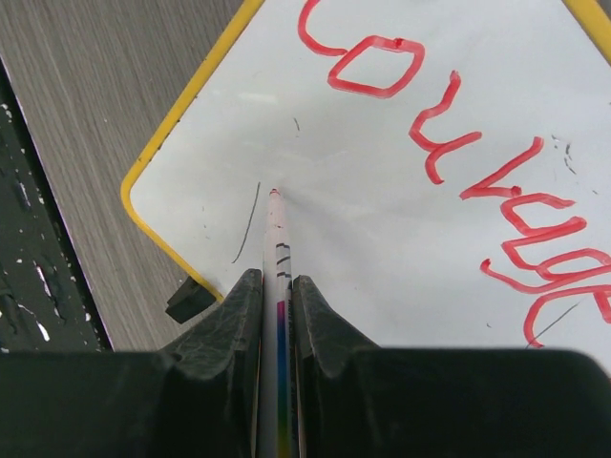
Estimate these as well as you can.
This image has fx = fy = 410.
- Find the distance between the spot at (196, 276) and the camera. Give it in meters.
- around 0.237 metres
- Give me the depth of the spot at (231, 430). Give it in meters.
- around 0.062 metres
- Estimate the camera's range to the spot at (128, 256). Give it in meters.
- around 0.267 metres
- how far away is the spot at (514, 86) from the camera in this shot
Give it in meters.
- around 0.133 metres
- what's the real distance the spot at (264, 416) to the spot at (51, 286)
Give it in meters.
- around 0.223 metres
